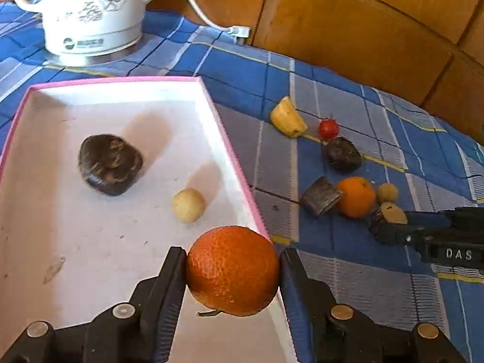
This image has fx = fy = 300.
Q: If the gripper were directly over the small tan ball near x=188, y=205 but should be over the white electric kettle near x=95, y=1, which way should it shift to correct the error, left or right?
A: left
Q: If I'm setting the dark round fruit near x=110, y=163 down, will it need more room than the small tan ball near x=188, y=205?
A: yes
Q: If you swept your gaze across the photo from one side edge to the other, which edge, left or right, should you start from to reach the pink-edged white tray near x=42, y=265 as early as possible?
A: left
Q: Would the dark round fruit near x=110, y=163 overhang the gripper less than the small tan ball near x=188, y=205 does?
A: no
Q: Which side of the white electric kettle near x=95, y=1, left or right in the camera view, faces away from the small tan ball near x=188, y=205?
A: left
Q: If you cropped rows off the top of the photo one at a time, which of the white electric kettle near x=95, y=1 or the dark round fruit near x=110, y=163 would disappear first?
A: the white electric kettle
